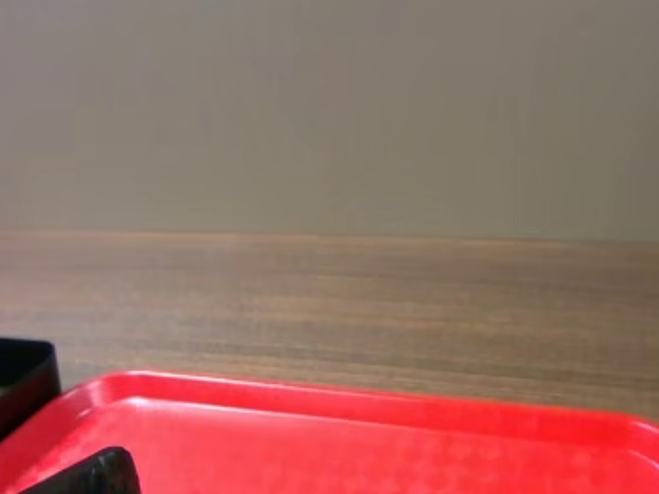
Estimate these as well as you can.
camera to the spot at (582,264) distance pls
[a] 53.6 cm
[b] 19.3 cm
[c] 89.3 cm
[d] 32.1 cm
a
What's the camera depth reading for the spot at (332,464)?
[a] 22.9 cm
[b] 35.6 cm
b
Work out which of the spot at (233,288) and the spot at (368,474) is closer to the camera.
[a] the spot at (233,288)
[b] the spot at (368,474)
b
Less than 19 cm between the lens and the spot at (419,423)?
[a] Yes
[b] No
b
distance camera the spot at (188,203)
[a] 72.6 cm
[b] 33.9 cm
a
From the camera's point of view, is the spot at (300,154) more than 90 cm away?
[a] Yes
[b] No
b
